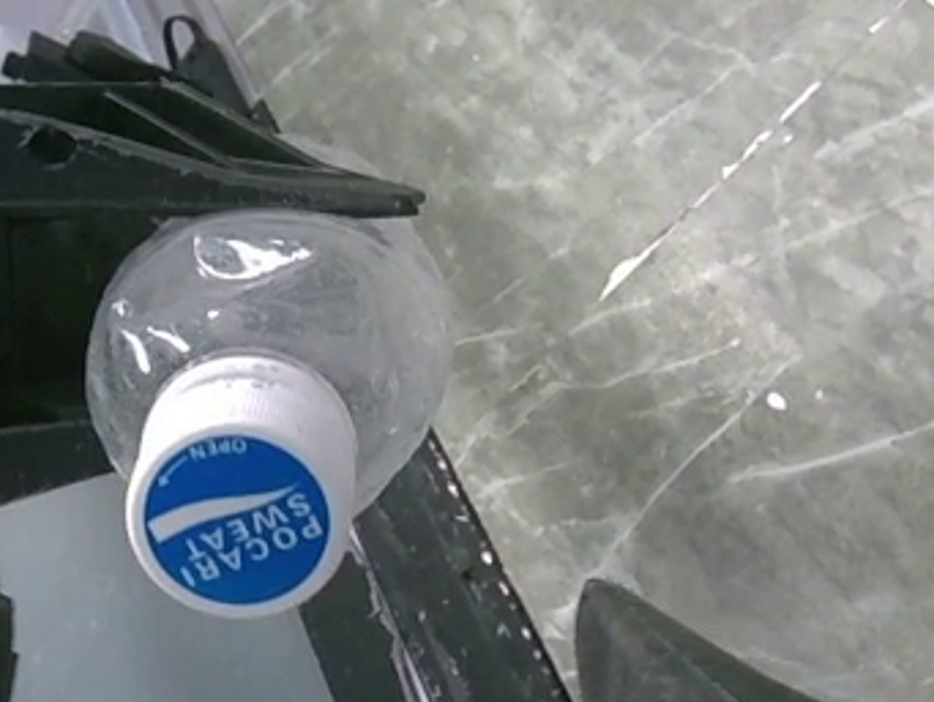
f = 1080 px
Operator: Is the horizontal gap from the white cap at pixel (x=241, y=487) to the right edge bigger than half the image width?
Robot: Yes
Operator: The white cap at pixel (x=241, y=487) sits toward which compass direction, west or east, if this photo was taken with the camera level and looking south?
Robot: East
